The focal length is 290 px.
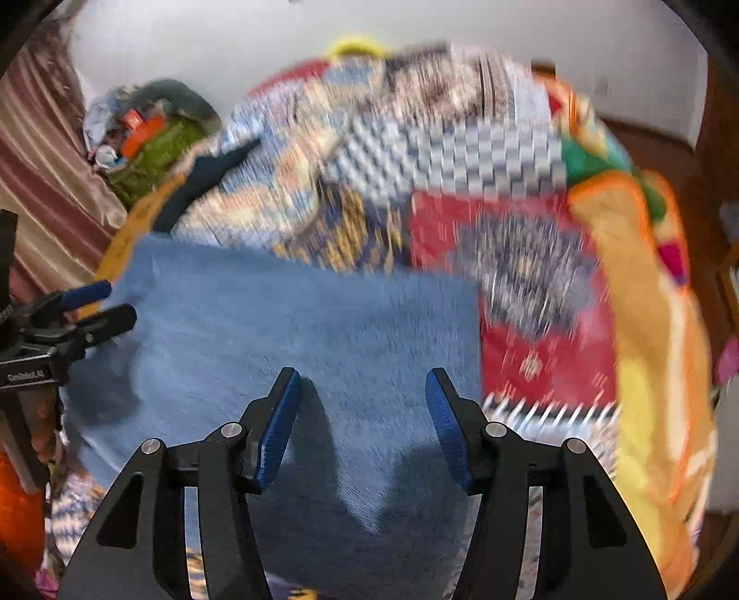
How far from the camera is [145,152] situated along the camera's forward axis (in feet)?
3.247

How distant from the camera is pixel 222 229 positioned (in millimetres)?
243

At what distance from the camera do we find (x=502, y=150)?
9.04 inches

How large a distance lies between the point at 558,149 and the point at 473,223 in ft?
0.420

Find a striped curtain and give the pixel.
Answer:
(45, 185)

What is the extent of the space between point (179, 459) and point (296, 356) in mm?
91

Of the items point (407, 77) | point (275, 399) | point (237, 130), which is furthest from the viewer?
point (237, 130)

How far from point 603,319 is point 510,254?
8.8 cm

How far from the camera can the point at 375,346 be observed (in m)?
0.149

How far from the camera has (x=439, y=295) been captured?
6.30 inches

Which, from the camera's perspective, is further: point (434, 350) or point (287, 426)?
point (434, 350)

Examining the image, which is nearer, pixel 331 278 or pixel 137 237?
pixel 331 278

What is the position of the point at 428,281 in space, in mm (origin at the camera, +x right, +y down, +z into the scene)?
(39, -15, 165)

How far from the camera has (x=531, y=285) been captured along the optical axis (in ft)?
0.586

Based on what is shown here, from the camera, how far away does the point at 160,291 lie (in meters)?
0.207

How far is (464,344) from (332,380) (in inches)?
2.84

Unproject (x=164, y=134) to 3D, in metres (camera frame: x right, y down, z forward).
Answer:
(-1.073, -0.935, 1.056)

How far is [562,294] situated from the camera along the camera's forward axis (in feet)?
0.546
